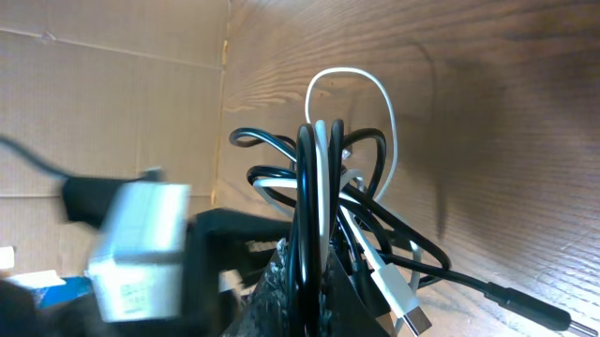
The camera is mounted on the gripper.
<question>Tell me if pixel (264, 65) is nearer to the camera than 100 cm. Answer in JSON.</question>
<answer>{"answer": true}</answer>
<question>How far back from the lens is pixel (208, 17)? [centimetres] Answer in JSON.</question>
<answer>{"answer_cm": 86.6}</answer>
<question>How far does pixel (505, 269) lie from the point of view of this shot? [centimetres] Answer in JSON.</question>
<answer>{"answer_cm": 19.8}</answer>
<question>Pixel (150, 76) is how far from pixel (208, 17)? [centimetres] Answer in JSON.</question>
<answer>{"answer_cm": 23.8}</answer>
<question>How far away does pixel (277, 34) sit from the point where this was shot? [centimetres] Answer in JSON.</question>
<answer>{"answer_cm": 55.2}</answer>
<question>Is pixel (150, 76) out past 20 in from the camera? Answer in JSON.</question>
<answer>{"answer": true}</answer>
